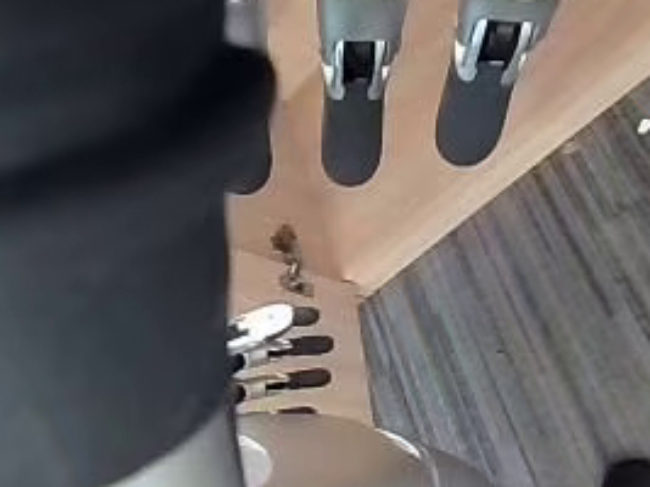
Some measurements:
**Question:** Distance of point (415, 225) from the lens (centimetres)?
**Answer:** Maybe 100.1 cm.

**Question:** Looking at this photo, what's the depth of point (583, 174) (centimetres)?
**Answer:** About 89.7 cm from the camera.

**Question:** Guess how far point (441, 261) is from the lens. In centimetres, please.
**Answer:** I'd say 101.6 cm.

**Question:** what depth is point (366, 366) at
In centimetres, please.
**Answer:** 99.4 cm.

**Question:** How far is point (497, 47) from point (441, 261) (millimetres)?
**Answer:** ~841 mm

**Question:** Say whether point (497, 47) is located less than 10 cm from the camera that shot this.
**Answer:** no

